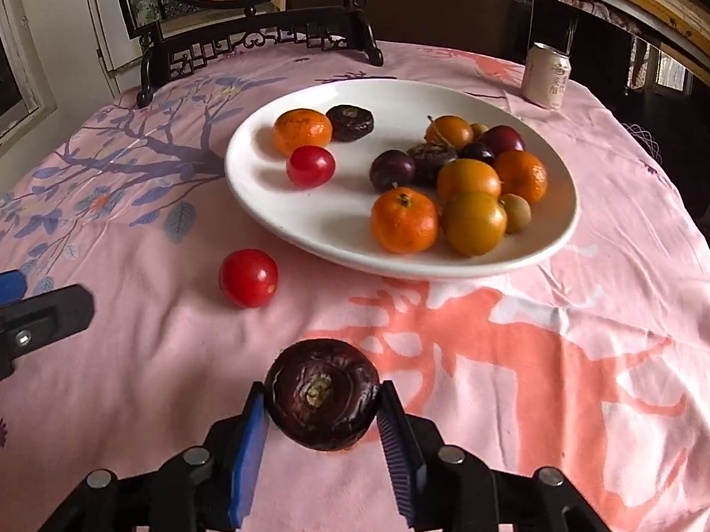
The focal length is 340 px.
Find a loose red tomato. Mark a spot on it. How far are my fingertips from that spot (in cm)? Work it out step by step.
Where the fingertips would meet: pixel (328, 399), depth ≈ 12.9 cm
Loose red tomato: pixel (248, 278), depth ≈ 17.0 cm
Forward = object depth − fingertip depth = 17.0 − 12.9 = 4.1 cm
Right of the fingertips ≈ -4.0 cm
Down from the fingertips ≈ -5.0 cm
Total distance = √(forward² + right² + down²) = √(4.1² + (-4.0)² + (-5.0)²) = 7.6 cm
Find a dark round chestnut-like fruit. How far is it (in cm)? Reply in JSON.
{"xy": [322, 392], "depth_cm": 10.8}
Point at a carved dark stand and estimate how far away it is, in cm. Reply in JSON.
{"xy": [260, 38], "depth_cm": 42.8}
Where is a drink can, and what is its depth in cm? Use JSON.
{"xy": [546, 75], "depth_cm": 30.4}
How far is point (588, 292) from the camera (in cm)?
17.0
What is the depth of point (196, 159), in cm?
27.7
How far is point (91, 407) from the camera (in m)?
0.150
